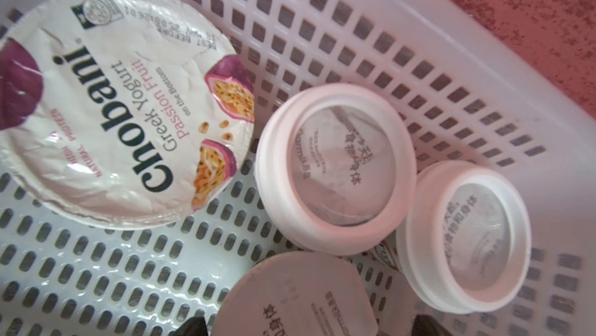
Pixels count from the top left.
Should someone behind the camera, looking the same way, grab the basket seen at 80,294 with their left or right hand to avoid reaching across their body? Left.
Sliding the camera sideways to get the basket seen at 80,294 out of the shot quickest, which way should it move, right or left? Right.
